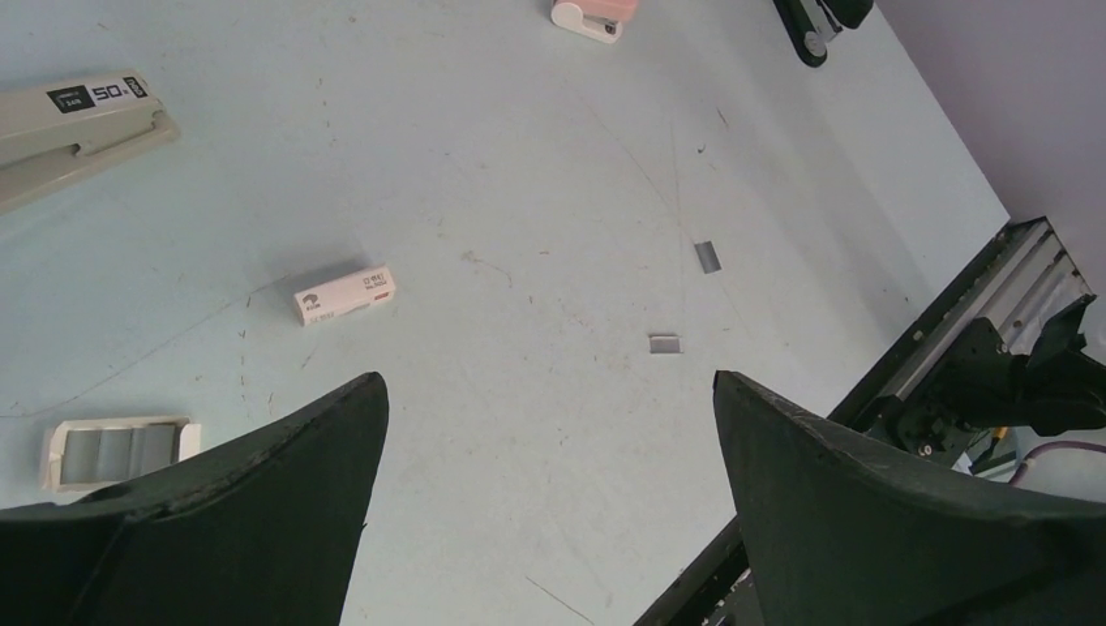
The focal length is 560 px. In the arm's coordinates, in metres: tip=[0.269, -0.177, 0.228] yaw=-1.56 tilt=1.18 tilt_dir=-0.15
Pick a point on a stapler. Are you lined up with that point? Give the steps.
Stapler: at (78, 124)
Spot straight below the gripper: (423, 432)
Gap right in the image: about -0.187 m
Gap up in the image: about 0.145 m
Image right, in the arm's axes = (cos(yaw), sin(yaw)) = (cos(-1.56), sin(-1.56)) = (0.011, -1.000)
Image up, in the arm's axes = (-sin(yaw), cos(yaw)) = (1.000, 0.011)
Move = gap right * image right + gap up * image up = -0.187 * (0.011, -1.000) + 0.145 * (1.000, 0.011) = (0.143, 0.189) m
New position = tip + move = (0.269, -0.177) + (0.143, 0.189) = (0.412, 0.012) m
Distance to move = sqrt(0.143^2 + 0.189^2) = 0.237 m
Lined up (within 0.02 m)? 0.237 >= 0.02, so no
